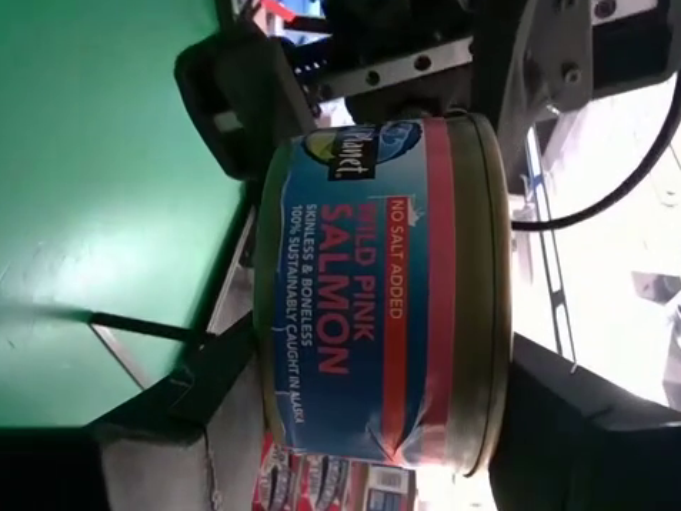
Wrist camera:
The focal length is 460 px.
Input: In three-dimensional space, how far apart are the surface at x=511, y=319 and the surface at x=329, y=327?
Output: 3.1 cm
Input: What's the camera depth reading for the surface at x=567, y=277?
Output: 343.9 cm
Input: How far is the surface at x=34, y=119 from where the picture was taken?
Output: 26.2 cm
